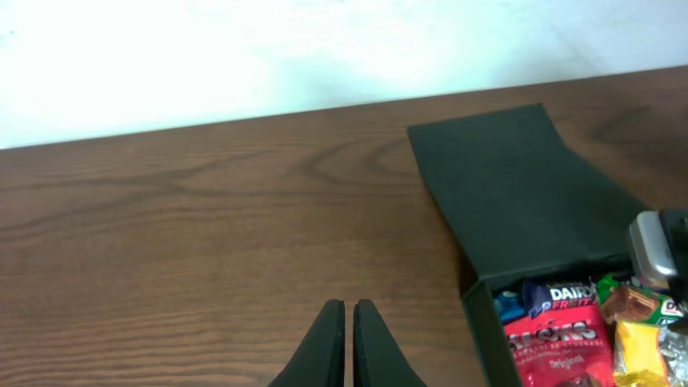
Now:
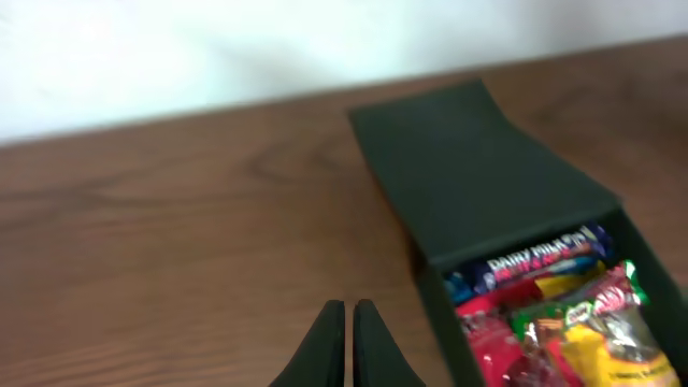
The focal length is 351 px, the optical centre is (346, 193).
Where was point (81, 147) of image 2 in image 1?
[160, 137]
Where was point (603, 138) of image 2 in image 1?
[673, 170]
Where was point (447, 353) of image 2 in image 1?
[488, 370]
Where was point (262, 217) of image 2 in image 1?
[316, 216]
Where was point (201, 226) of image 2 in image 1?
[259, 219]
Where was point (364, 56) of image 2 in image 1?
[426, 71]
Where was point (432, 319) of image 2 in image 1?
[474, 335]
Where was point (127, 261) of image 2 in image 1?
[191, 244]
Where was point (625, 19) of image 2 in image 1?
out of view
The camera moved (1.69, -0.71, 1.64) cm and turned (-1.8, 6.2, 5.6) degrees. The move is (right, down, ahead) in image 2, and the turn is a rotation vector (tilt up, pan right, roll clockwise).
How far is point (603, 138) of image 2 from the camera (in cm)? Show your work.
In image 1: (673, 170)
Lens distortion: small
Corrected for the turn = (673, 170) rotated by (1.8, -6.2, -5.6) degrees = (606, 134)
Disparity in y = 134 - 138 = -4 px, too small to triangulate
Estimated depth ≈ 46.1 cm
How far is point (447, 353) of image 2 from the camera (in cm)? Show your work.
In image 1: (488, 370)
Lens distortion: small
Corrected for the turn = (488, 370) rotated by (1.8, -6.2, -5.6) degrees = (459, 338)
Disparity in y = 338 - 353 = -15 px
Pixels from centre = 338 - 193 = 145 px
Depth = (focal length × move down - pixels from centre × move ahead) / disparity = (351 × (-0.71) - 145 × 1.64) / (-15) = (-249.21 - 237.8) / (-15) = -487.01 / (-15) = 32.5 cm
